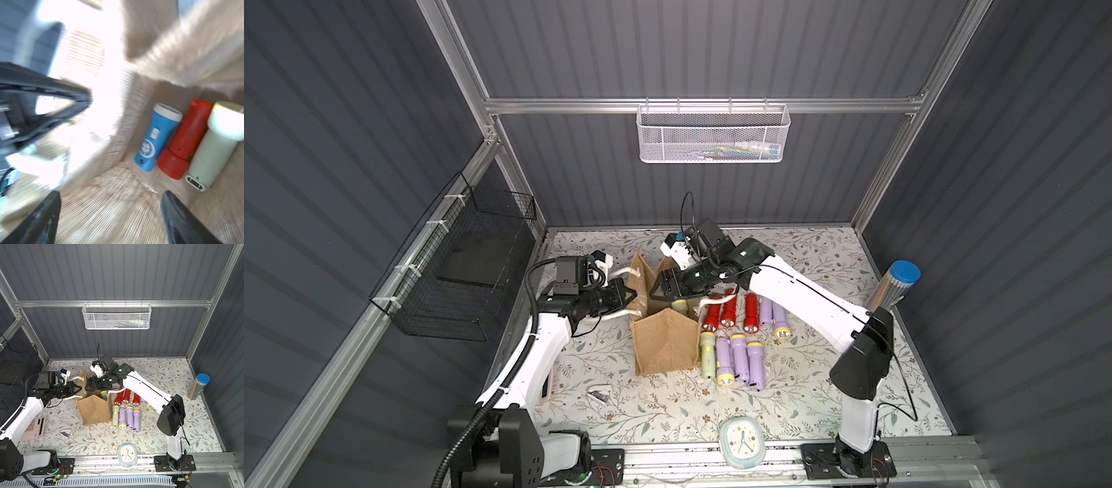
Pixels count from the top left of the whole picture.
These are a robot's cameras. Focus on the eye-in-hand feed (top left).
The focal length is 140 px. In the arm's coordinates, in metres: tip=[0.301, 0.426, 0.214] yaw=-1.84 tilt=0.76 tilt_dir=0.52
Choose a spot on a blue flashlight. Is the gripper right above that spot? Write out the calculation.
Blue flashlight: at (156, 137)
Going straight down, the gripper lands at: (169, 156)
Offset right in the image: about -0.025 m
Offset up in the image: about 0.027 m
Image right, in the arm's axes = (cos(yaw), sin(yaw)) = (cos(-1.84), sin(-1.84)) = (-0.266, -0.964)
Image up, in the arm's axes = (-sin(yaw), cos(yaw)) = (0.964, -0.266)
Move = offset right * image right + offset up * image up = -0.025 * (-0.266, -0.964) + 0.027 * (0.964, -0.266) = (0.033, 0.017) m
Target = tip + move = (0.301, 0.426) + (0.033, 0.017) = (0.334, 0.443) m
Distance to move = sqrt(0.033^2 + 0.017^2) = 0.037 m
Lined up (within 0.02 m)? 0.037 >= 0.02, so no
